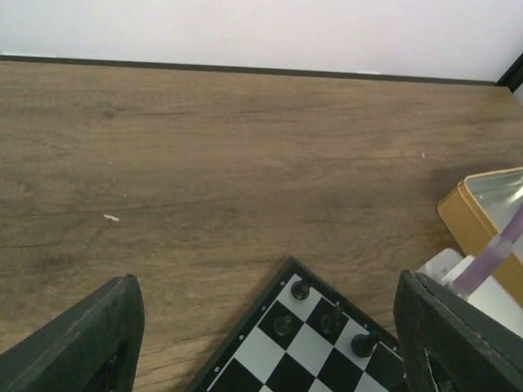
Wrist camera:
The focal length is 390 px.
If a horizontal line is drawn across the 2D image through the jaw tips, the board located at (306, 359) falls below it.
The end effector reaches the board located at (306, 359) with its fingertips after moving 3.3 centimeters right, 22.3 centimeters down and 15.4 centimeters forward.
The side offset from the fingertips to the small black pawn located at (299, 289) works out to 2.9 centimeters right.
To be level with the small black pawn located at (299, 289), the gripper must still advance 20.0 centimeters.
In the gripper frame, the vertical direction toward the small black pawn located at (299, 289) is down.
